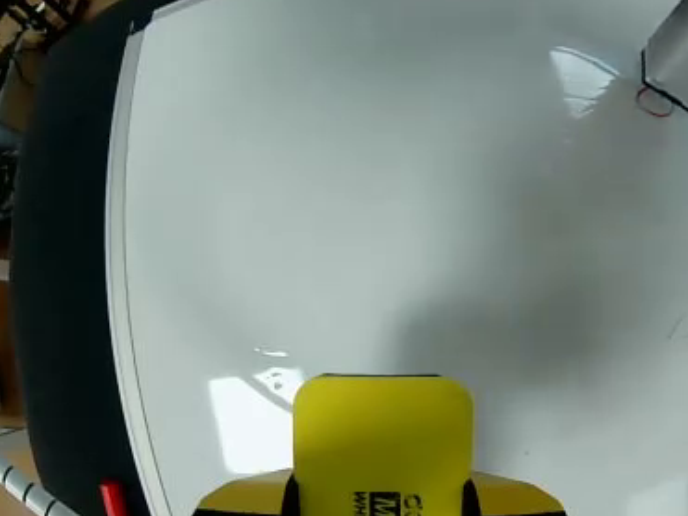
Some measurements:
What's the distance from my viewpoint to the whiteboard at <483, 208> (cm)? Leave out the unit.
20.0
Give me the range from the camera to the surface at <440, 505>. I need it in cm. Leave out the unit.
8.2
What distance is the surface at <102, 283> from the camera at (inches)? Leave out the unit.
8.9
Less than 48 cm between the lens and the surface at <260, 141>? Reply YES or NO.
YES
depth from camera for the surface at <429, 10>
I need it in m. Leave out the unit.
0.228
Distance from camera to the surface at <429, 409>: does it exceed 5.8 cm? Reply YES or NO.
YES
